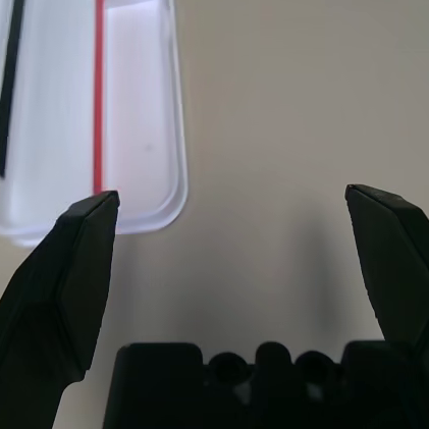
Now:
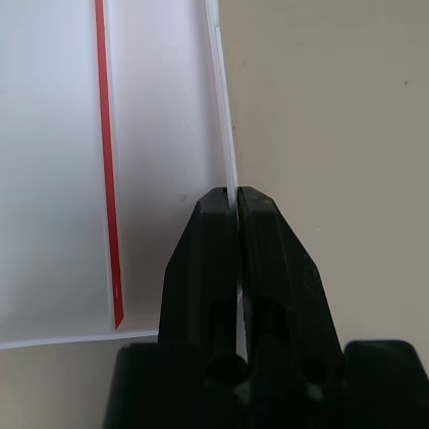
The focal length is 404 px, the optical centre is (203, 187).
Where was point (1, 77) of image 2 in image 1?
[66, 72]
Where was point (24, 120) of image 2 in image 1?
[77, 98]
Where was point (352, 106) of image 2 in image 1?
[304, 91]
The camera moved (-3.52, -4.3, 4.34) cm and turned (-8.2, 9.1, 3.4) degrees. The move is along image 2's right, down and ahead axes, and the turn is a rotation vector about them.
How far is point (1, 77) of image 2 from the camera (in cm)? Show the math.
Match in image 1: (66, 72)
Lens distortion: small
Without the rotation = (66, 72) rotated by (8.2, -9.1, -3.4) degrees = (-30, 7)
Disparity in y = 7 - 77 = -70 px
Pixels from centre = 7 - 187 = -180 px
Depth = (focal length * move down - pixels from centre * move ahead) / disparity = (404 * (-4.3) - (-180) * 4.34) / (-70) = (-1737.2 - (-781.2)) / (-70) = -956 / (-70) = 13.7 cm
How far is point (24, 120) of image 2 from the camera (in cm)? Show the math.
Match in image 1: (77, 98)
Lens distortion: small
Without the rotation = (77, 98) rotated by (8.2, -9.1, -3.4) degrees = (-13, 37)
Disparity in y = 37 - 120 = -83 px
Pixels from centre = 37 - 187 = -150 px
Depth = (focal length * move down - pixels from centre * move ahead) / disparity = (404 * (-4.3) - (-150) * 4.34) / (-83) = (-1737.2 - (-651)) / (-83) = -1086.2 / (-83) = 13.1 cm
